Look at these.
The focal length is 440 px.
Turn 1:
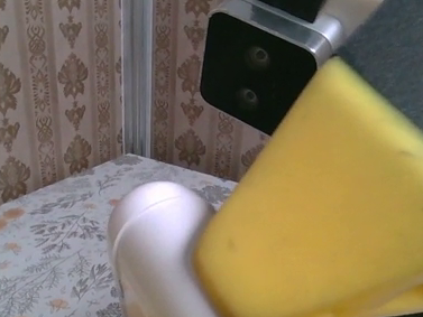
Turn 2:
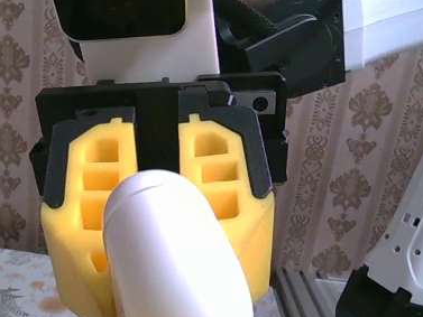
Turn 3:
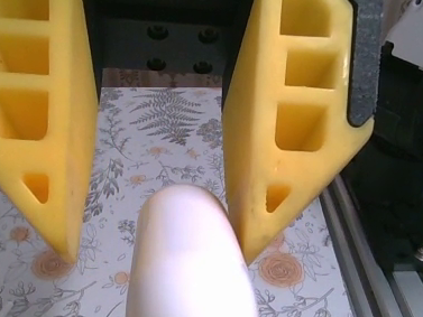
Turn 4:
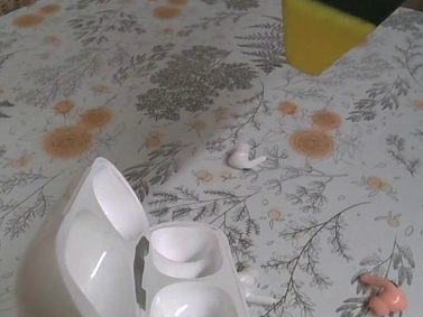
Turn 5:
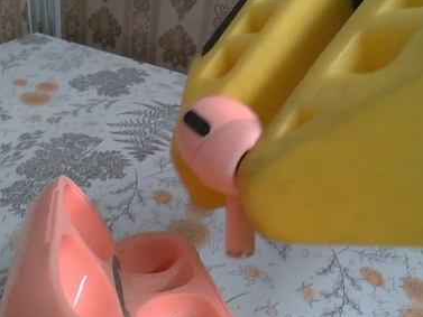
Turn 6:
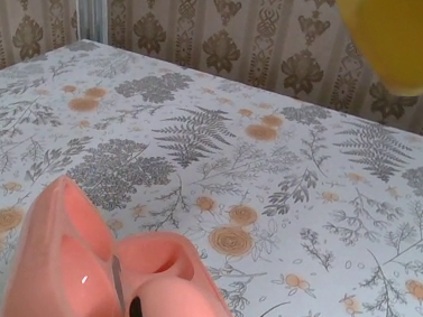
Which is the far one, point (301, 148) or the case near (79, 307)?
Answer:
point (301, 148)
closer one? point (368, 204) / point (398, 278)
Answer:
point (398, 278)
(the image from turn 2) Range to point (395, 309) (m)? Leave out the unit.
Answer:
0.391
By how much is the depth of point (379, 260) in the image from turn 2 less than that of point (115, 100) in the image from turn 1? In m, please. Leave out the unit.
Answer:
0.406
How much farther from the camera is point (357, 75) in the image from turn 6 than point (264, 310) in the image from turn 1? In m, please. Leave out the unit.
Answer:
0.626
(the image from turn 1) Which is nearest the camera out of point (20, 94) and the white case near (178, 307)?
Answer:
white case near (178, 307)
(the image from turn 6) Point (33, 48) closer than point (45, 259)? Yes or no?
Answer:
No
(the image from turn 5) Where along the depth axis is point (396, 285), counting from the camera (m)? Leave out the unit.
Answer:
0.373
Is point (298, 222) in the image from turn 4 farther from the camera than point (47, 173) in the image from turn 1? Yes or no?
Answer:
No
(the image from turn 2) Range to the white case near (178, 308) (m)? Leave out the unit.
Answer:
0.063
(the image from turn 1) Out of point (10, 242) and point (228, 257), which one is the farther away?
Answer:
point (10, 242)
